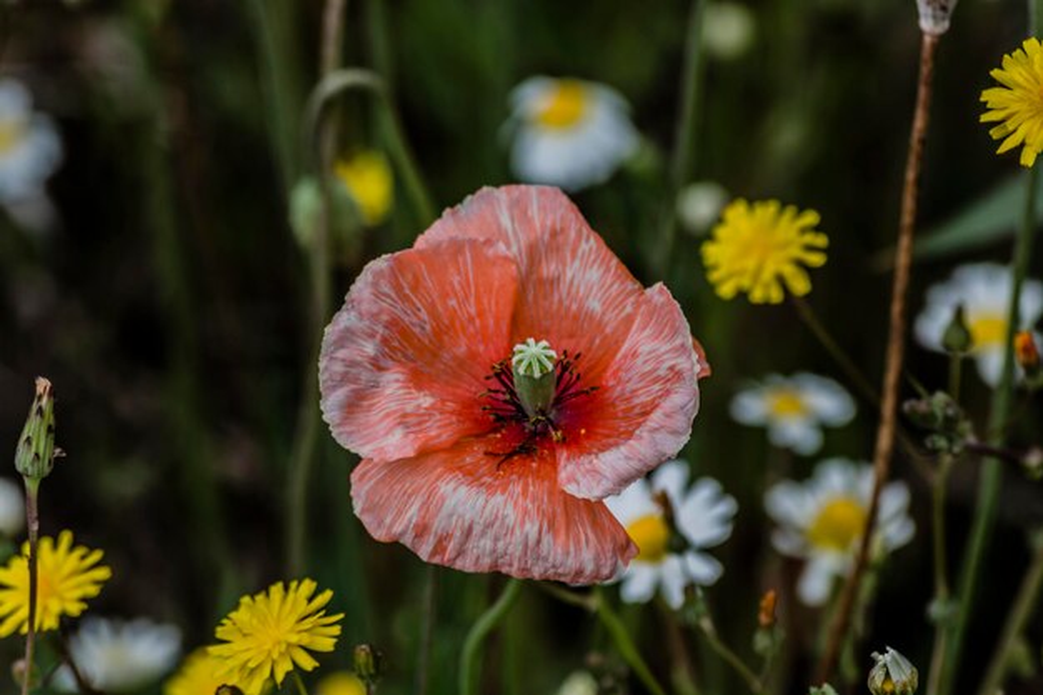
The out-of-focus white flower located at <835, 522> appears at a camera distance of 54 cm.
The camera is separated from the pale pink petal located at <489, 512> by 36 cm.
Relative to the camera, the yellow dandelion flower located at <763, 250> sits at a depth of 43 cm.
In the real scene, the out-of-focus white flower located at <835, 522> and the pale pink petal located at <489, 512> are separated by 20 cm, point to point.
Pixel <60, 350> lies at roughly 74 cm from the camera.
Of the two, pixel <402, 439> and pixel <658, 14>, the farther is pixel <658, 14>.
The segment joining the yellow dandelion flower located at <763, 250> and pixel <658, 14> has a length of 35 cm.
